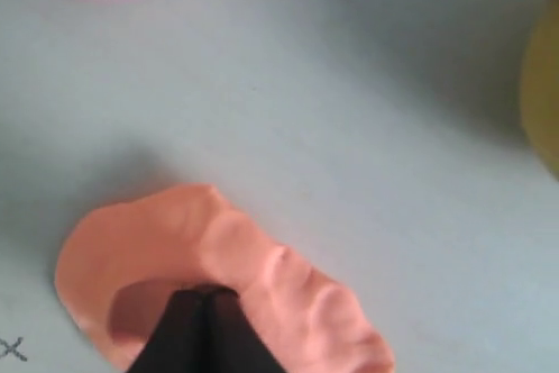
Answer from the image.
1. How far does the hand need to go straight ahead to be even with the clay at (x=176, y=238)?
Approximately 1.4 centimeters
